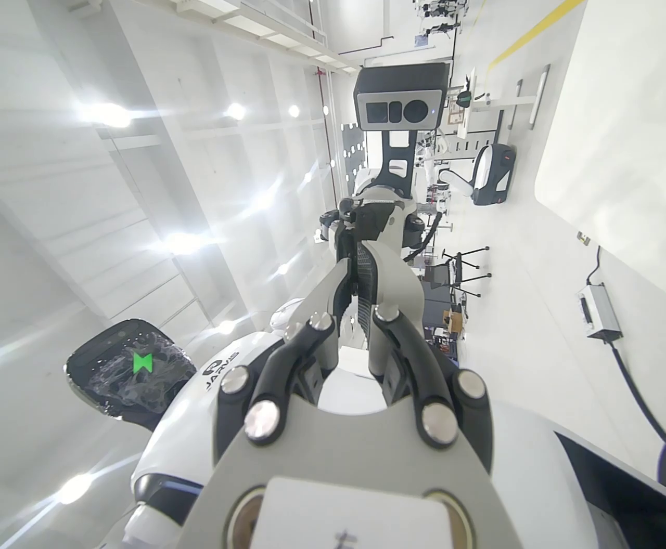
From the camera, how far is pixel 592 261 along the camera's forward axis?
135.7cm

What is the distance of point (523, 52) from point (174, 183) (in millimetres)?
4596

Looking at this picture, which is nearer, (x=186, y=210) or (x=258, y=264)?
(x=186, y=210)

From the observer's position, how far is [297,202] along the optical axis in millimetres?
6089

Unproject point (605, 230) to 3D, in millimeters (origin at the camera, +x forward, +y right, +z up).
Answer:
(364, 397, 41)

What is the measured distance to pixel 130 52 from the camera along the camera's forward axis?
102.91 inches

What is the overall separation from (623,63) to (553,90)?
2158 mm

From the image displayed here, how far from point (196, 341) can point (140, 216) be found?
6.908 feet

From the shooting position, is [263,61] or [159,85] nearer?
[159,85]

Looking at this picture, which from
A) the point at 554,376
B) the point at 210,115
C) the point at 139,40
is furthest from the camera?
the point at 210,115

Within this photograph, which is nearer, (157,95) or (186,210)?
(157,95)

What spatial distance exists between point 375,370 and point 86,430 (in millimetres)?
4625

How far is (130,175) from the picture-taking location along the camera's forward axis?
9.710 ft

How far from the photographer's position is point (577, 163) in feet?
1.417

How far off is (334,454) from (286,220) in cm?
598.5

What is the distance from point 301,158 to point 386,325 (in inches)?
256.96

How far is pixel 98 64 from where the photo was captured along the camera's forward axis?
8.391 feet

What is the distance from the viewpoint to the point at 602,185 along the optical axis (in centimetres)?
37.3

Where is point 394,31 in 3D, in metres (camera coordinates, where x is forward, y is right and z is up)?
(5.753, 1.032, 5.597)

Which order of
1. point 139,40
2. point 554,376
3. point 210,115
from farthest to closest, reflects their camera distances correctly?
1. point 210,115
2. point 139,40
3. point 554,376

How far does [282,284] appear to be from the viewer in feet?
18.817

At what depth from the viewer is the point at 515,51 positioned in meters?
2.659

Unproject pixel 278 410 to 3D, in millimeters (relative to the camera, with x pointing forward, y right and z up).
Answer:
(66, -21, -44)
